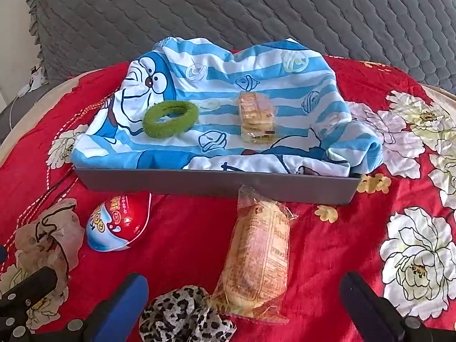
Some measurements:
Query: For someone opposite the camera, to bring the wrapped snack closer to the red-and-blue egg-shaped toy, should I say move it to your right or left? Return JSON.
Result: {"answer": "right"}
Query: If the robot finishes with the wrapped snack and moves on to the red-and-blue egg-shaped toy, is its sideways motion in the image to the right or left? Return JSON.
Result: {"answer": "left"}
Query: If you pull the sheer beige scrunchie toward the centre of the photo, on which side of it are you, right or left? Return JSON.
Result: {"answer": "right"}
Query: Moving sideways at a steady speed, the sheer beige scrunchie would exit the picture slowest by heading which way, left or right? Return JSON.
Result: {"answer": "right"}
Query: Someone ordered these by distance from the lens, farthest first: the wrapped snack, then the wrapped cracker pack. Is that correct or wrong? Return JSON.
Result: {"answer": "correct"}
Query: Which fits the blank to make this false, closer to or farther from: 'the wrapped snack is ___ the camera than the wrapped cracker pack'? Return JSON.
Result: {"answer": "closer to"}
